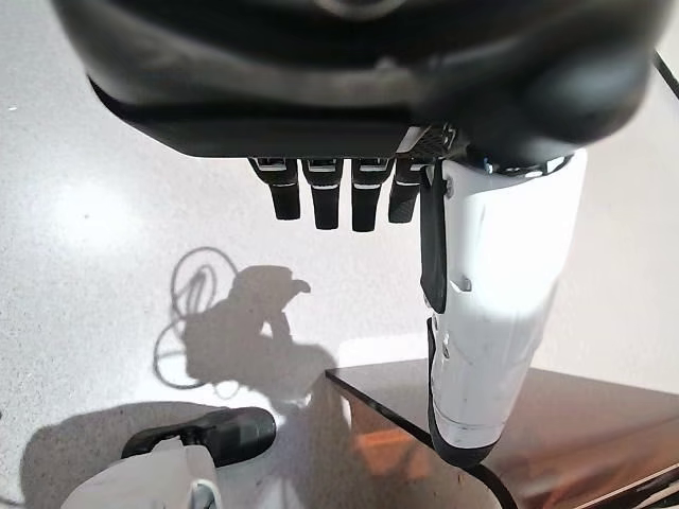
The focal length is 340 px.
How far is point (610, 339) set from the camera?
736 millimetres

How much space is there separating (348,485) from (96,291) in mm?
435

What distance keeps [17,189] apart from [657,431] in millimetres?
754

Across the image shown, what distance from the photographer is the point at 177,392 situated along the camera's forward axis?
450 millimetres

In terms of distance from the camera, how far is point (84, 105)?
0.54 m

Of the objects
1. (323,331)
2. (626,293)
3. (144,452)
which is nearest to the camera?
(144,452)

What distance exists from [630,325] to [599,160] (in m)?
0.46

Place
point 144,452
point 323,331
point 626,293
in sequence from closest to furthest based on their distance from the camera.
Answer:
point 144,452 → point 323,331 → point 626,293

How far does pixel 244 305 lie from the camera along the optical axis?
20.18 inches

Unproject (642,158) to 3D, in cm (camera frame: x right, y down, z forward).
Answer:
(88.7, -27.5, 102.2)

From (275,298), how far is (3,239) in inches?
14.25

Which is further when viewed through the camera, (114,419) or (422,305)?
(422,305)

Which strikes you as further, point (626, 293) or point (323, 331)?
point (626, 293)

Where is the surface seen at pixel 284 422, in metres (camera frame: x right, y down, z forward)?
(-0.087, 0.241, 0.477)

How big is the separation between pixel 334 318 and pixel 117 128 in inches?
18.18

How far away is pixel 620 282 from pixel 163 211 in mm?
977

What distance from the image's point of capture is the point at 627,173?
97.0 cm

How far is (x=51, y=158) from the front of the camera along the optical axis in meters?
0.50

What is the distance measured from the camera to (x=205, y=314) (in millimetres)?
492

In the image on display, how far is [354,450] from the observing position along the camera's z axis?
49.2 centimetres

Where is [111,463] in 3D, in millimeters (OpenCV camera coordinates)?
(-279, 254, 404)

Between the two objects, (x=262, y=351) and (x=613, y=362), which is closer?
(x=262, y=351)

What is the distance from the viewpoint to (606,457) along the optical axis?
212 mm
